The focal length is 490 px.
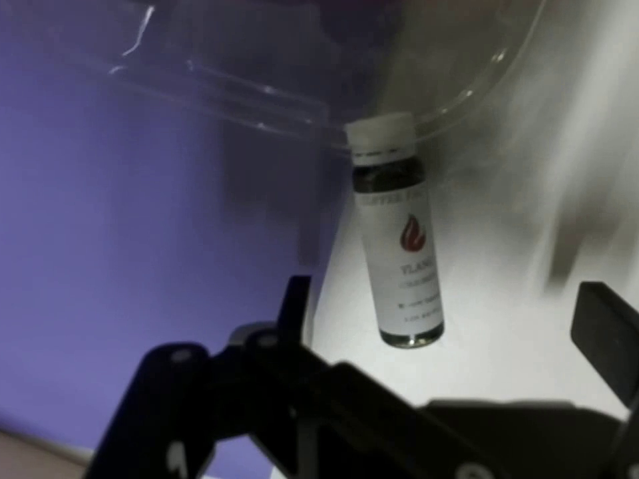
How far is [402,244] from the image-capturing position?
15.5 cm

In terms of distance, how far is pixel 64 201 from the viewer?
0.185 m

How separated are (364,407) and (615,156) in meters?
0.134

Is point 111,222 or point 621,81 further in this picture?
point 111,222

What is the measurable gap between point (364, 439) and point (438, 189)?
0.361 ft

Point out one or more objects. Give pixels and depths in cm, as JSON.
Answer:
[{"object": "flat purple sheet", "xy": [59, 253], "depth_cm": 19.2}]

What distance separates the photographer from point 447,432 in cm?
7.6

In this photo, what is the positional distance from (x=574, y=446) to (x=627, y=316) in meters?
0.060

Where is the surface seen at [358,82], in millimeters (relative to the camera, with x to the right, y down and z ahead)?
(13, -52, 163)

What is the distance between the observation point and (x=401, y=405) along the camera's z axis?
0.285ft

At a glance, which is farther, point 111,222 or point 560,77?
point 111,222

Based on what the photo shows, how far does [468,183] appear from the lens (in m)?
0.169

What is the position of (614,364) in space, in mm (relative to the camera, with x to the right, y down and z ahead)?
(82, 35, 131)

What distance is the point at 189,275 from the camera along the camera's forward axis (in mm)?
189

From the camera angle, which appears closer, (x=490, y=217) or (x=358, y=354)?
(x=490, y=217)

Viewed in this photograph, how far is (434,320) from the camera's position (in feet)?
0.537

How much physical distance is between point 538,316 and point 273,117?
123mm

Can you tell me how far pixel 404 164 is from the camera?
15.2cm
